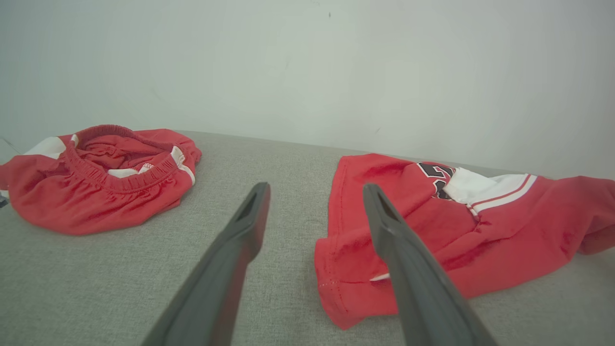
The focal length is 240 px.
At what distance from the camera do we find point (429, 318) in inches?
2.15

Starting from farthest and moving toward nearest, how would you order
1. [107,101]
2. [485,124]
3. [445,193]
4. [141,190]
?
1. [485,124]
2. [107,101]
3. [445,193]
4. [141,190]

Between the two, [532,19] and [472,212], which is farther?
[532,19]

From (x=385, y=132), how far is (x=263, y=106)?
13.53 inches

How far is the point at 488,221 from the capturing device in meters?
0.274

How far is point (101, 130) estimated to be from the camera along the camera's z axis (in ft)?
1.027

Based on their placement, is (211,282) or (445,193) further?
(445,193)

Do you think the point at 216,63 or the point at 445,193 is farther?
the point at 216,63

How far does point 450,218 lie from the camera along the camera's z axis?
0.904 feet

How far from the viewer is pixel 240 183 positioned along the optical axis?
1.008 ft

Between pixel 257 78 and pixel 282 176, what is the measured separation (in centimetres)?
34.2

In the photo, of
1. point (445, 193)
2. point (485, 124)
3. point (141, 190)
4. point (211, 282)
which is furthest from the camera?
point (485, 124)

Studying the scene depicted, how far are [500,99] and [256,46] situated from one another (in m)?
0.663

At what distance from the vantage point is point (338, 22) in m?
0.512

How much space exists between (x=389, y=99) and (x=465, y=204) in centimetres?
38.6

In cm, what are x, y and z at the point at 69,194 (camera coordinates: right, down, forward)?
(-25.6, 1.5, 23.8)

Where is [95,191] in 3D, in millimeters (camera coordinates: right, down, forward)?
(-226, 11, 240)

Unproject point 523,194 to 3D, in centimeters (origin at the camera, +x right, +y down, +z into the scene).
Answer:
(30.5, 1.9, 31.1)

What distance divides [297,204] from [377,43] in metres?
0.470

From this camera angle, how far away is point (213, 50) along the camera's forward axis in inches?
20.68

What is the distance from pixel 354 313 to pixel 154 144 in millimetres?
325

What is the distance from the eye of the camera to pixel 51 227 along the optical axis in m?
0.210

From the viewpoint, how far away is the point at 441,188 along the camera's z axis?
0.314 m
